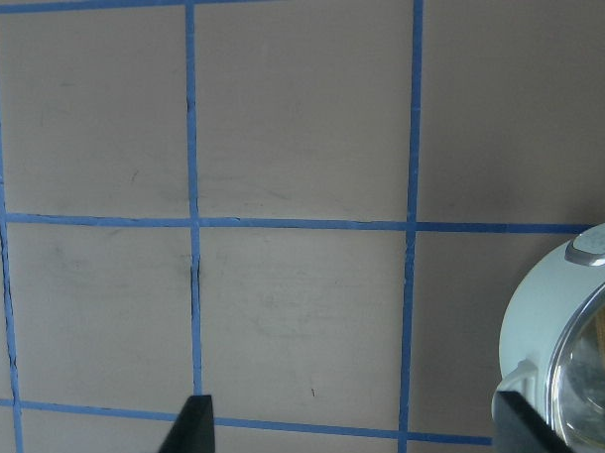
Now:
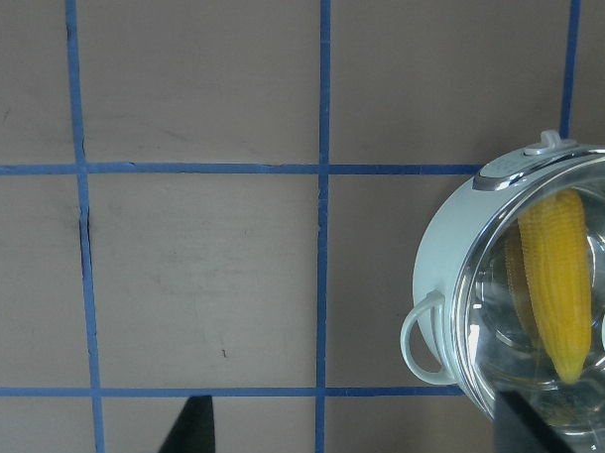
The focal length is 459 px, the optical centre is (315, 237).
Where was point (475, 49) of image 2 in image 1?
[563, 113]
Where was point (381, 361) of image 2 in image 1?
[463, 410]
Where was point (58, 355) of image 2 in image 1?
[167, 384]
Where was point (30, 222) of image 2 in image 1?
[150, 267]
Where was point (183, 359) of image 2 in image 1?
[276, 395]
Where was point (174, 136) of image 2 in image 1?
[275, 195]
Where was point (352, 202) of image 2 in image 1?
[437, 258]
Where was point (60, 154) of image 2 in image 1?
[177, 209]
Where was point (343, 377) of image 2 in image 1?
[425, 423]
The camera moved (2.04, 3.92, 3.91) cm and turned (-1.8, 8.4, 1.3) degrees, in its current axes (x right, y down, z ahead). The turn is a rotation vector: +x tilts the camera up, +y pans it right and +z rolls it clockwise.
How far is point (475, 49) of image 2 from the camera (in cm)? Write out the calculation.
In image 1: (563, 113)
Lens distortion: small
Corrected for the turn = (563, 113) rotated by (1.8, -8.4, -1.3) degrees = (481, 101)
Parallax in y = 101 − 49 = 52 px
Pixels from centre = 101 − 237 = -136 px
Depth = (focal length × move down − pixels from centre × move ahead) / parallax = (459 × 3.92 − (-136) × 3.91) / 52 = (1799.28 − (-531.76)) / 52 = 2331.04 / 52 = 44.8 cm
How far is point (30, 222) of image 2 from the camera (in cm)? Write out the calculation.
In image 1: (150, 267)
Lens distortion: small
Corrected for the turn = (150, 267) rotated by (1.8, -8.4, -1.3) degrees = (70, 259)
Parallax in x = 70 − 30 = 40 px
Pixels from centre = 70 − 315 = -245 px
Depth = (focal length × move right − pixels from centre × move ahead) / parallax = (459 × 2.04 − (-245) × 3.91) / 40 = (936.36 − (-957.95)) / 40 = 1894.31 / 40 = 47.4 cm
